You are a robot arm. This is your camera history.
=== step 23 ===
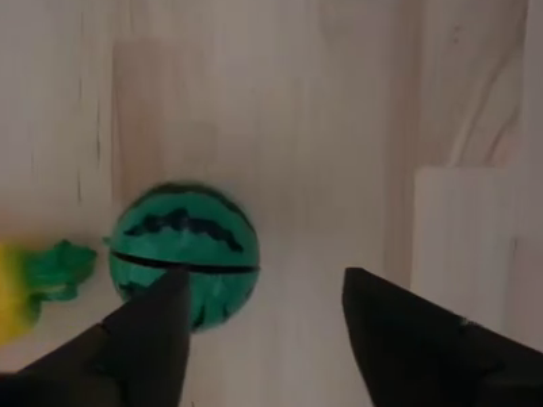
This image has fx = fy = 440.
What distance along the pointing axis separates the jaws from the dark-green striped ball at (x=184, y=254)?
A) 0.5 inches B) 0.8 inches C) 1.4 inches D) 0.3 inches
C) 1.4 inches
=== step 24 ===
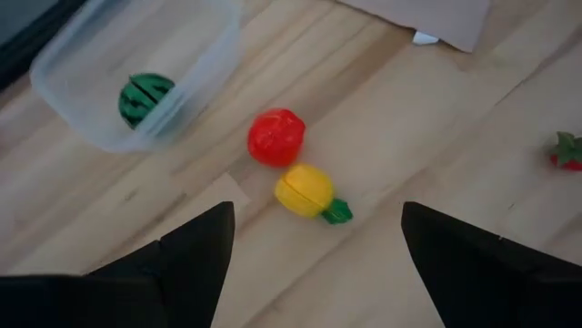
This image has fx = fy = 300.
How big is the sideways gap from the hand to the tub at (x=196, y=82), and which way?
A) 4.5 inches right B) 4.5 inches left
B) 4.5 inches left
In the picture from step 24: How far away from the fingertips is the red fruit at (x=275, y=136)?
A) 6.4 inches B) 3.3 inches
A) 6.4 inches
